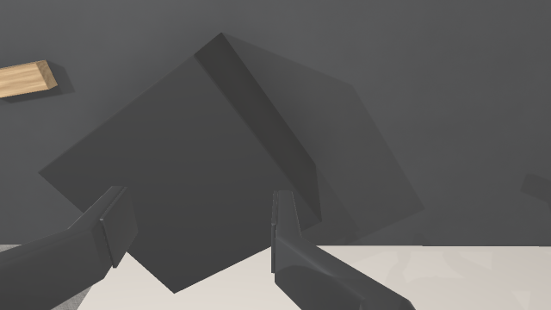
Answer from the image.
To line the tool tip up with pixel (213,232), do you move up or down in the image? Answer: Down.
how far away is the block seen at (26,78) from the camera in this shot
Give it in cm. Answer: 26.7 cm.
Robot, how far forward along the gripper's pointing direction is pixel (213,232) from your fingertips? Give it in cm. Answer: 10.9 cm.
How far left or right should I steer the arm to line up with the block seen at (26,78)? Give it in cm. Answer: 17.9 cm left.
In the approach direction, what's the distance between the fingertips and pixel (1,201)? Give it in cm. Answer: 19.4 cm.
